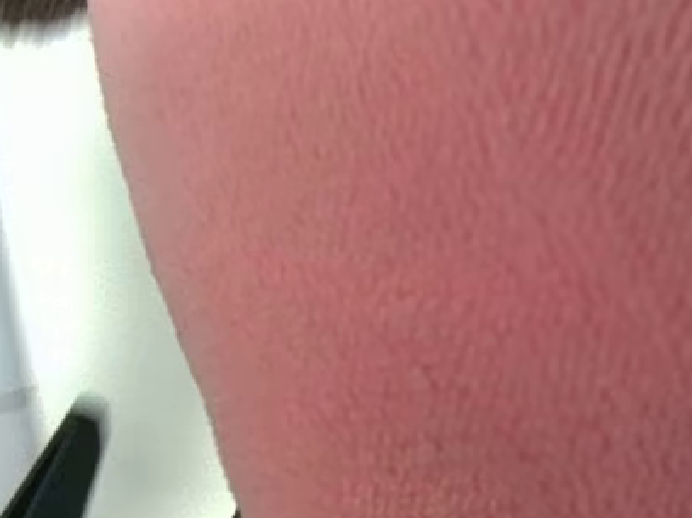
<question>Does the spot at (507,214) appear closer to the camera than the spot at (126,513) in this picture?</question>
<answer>yep</answer>
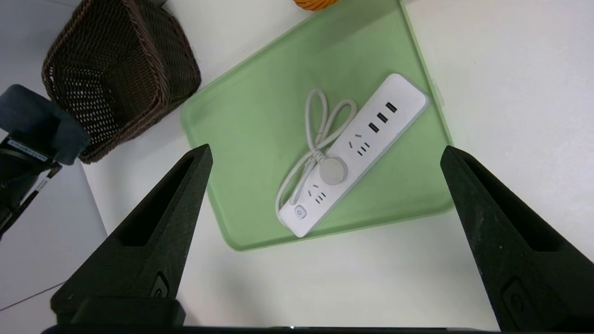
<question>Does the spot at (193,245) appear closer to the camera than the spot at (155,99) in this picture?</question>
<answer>nope</answer>
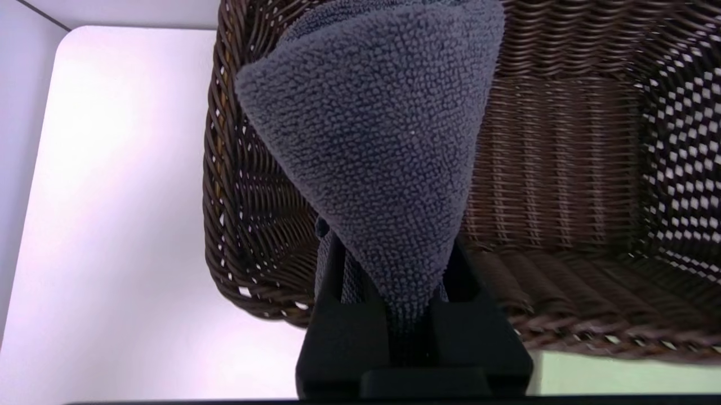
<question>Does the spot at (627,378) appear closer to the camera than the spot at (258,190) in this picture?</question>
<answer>nope</answer>
